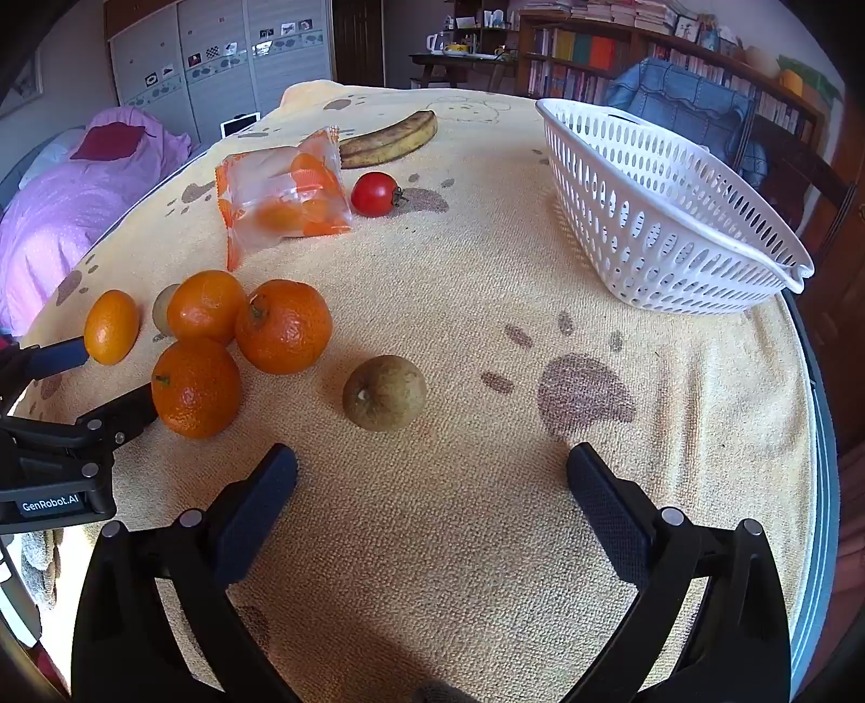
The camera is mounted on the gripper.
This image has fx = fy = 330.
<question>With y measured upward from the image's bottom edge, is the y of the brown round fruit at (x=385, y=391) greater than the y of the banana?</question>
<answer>no</answer>
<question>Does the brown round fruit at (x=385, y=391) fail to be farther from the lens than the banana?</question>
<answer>yes</answer>
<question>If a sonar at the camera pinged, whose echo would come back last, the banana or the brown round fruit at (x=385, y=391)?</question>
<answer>the banana</answer>
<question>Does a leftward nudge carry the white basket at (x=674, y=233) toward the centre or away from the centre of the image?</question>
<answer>toward the centre</answer>
